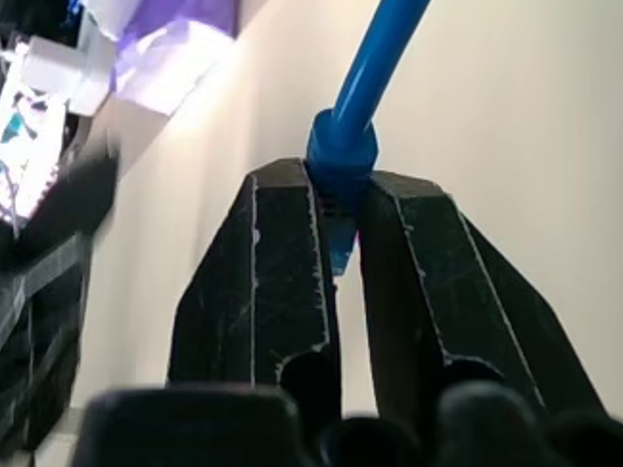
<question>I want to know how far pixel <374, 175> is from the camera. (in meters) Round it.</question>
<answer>About 0.10 meters from the camera.</answer>
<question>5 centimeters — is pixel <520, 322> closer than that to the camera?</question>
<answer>no</answer>
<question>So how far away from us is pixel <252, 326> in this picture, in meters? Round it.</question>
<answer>The depth is 0.07 meters.</answer>
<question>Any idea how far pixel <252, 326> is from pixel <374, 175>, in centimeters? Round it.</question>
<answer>approx 4 centimeters</answer>
